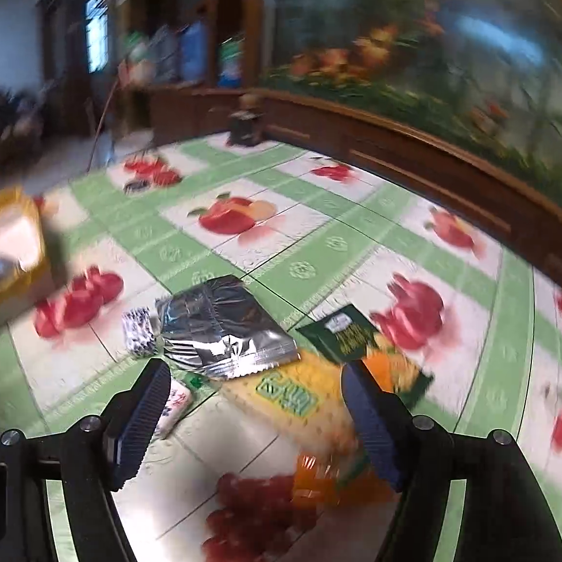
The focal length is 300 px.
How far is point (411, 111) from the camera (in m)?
0.838
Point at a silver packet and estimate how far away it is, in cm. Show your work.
Pixel: (217, 332)
Endpoints: (162, 346), (269, 315)
Apparent size = √((269 - 162)² + (346 - 315)²) = 111 px
Physical size ≈ 6.7 cm
Distance from the camera = focal length · physical size / apparent size = 300 · 6.7 / 111 = 18.1 cm
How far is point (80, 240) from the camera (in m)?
0.273
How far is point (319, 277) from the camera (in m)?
0.251
